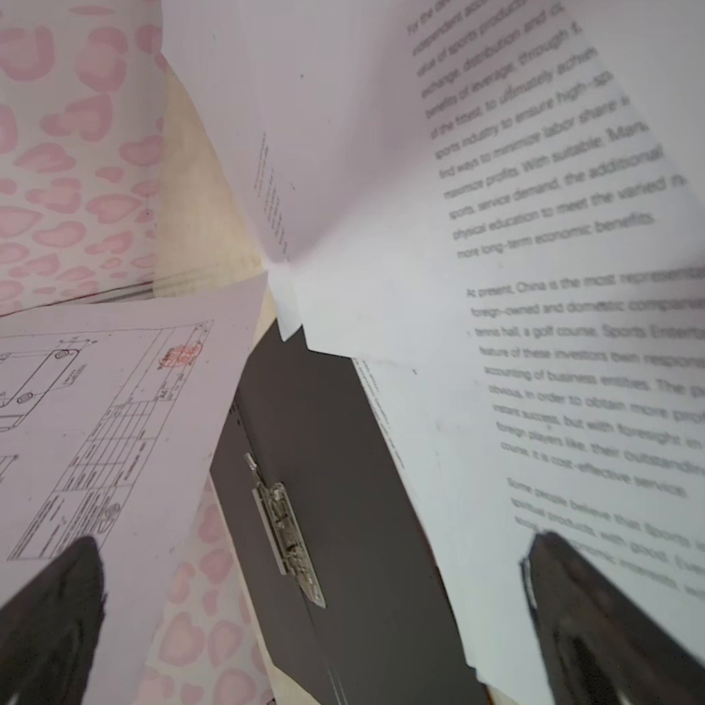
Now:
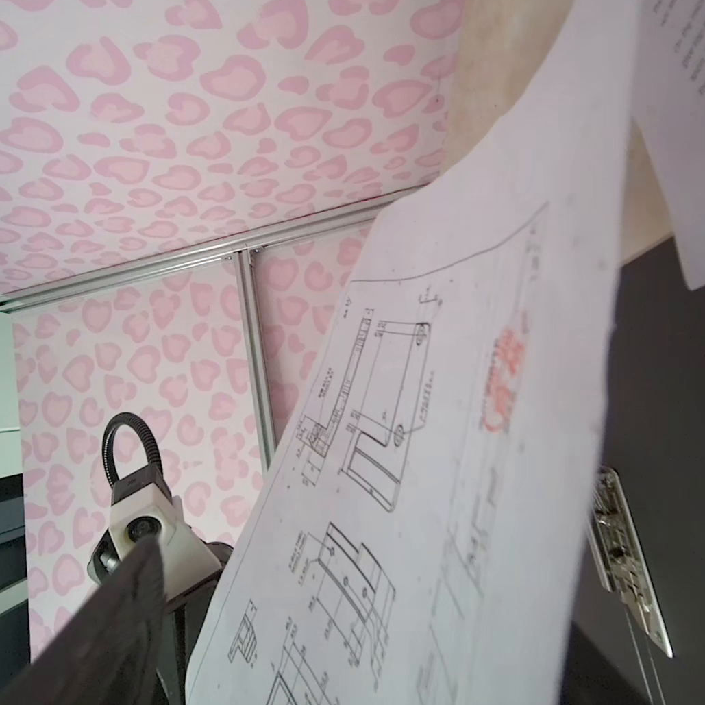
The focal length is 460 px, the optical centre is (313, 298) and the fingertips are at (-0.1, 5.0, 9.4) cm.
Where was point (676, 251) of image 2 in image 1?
[281, 324]
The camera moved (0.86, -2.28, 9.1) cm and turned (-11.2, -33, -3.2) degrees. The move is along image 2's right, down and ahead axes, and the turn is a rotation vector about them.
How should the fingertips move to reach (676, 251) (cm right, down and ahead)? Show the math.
Same point in image 1: (281, 324)
Lens distortion: small
Without the rotation = (281, 324) rotated by (11.2, 33, 3.2) degrees = (571, 234)
Disparity in x = 571 − 676 = -105 px
Pixels from centre = 571 − 313 = 258 px
Depth = (focal length × move right − pixels from centre × move ahead) ÷ disparity = (460 × 0.86 − 258 × 9.1) ÷ (-105) = (395.6 − 2347.8) ÷ (-105) = -1952.2 ÷ (-105) = 18.6 cm
Right of the camera = (x − centre x) × depth ÷ focal length = (676 − 313) × 18.6 ÷ 460 = 14.7 cm
Down from the camera = (y − centre y) × depth ÷ focal length = (251 − 298) × 18.6 ÷ 460 = -1.9 cm
From the fingertips = (right, down, depth) − fingertips = (14.7, -1.9, 18.6) − (-0.1, 5.0, 9.4) = (14.8, -6.9, 9.2) cm
Between the fingers? no
